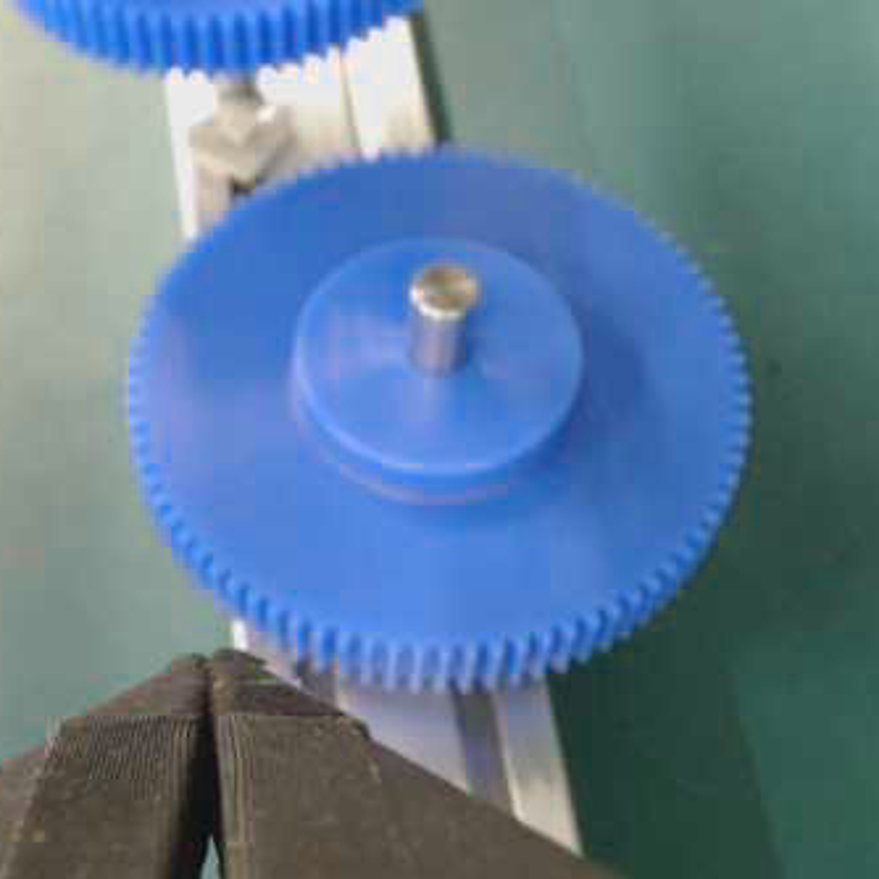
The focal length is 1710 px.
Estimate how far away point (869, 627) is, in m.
0.36
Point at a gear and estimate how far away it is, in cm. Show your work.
Position in the image: (469, 527)
Edge pixels: (130, 419), (748, 419)
Apparent size = 748 − 130 = 618 px
Real size ≈ 11.7 cm
Depth = focal length × real size ÷ apparent size = 1710 × 11.7 ÷ 618 = 32.4 cm
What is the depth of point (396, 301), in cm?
32.4
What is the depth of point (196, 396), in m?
0.33
